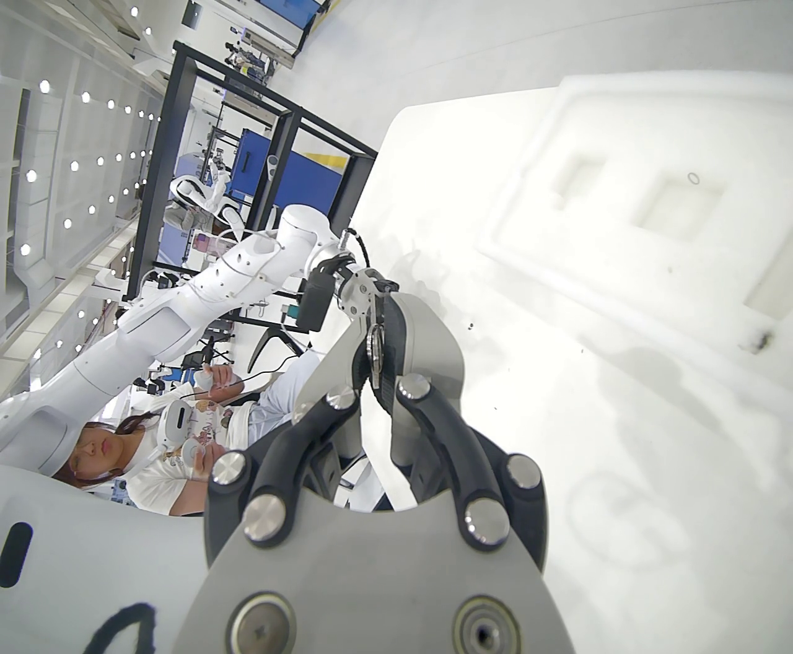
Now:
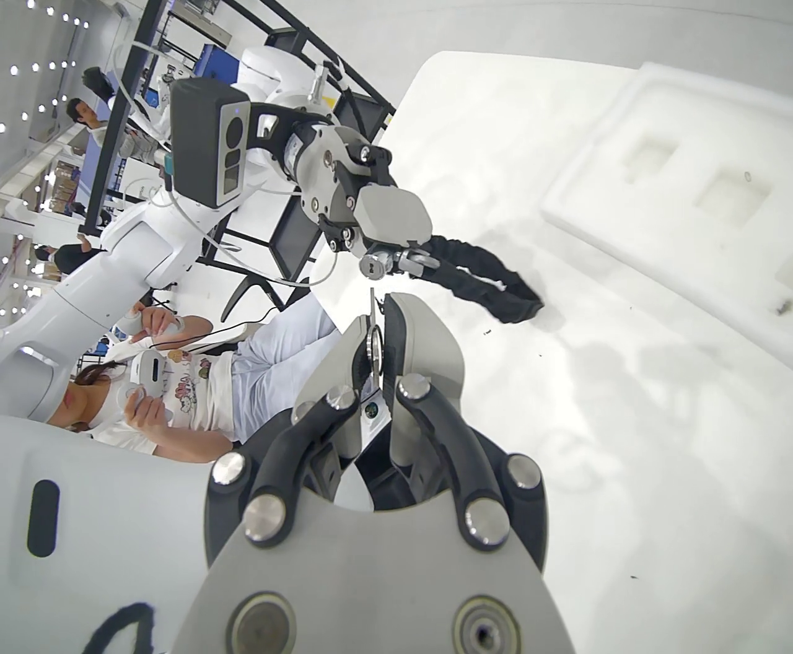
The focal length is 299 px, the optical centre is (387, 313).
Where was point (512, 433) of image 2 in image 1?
hidden
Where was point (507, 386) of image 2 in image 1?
hidden
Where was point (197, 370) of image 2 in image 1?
[219, 419]
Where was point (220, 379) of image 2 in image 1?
[238, 429]
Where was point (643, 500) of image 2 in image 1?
[611, 595]
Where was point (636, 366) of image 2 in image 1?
[594, 423]
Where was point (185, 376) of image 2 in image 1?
[207, 425]
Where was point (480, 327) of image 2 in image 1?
hidden
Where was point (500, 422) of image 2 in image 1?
hidden
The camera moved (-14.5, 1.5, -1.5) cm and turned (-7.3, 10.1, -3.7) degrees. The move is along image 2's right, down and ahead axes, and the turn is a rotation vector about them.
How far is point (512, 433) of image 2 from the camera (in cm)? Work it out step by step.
Same point in image 1: hidden, so can't triangulate
Estimated depth ≈ 39.5 cm
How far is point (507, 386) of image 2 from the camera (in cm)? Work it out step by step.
Same point in image 1: hidden, so can't triangulate
Estimated depth ≈ 40.9 cm
